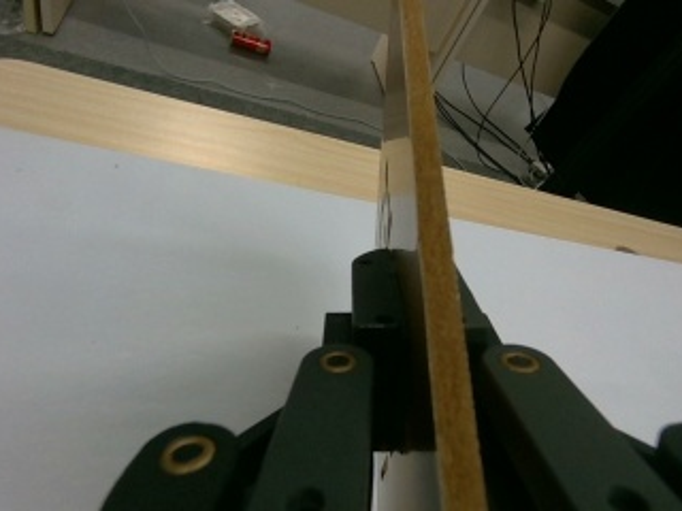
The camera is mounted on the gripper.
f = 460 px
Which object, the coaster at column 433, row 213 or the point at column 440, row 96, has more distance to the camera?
The point at column 440, row 96
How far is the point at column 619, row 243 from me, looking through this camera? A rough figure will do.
46 cm
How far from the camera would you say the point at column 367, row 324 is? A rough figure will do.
8 cm
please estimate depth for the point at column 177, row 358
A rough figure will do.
20 cm
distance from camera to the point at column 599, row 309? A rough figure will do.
33 cm
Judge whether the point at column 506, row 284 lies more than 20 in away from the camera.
No
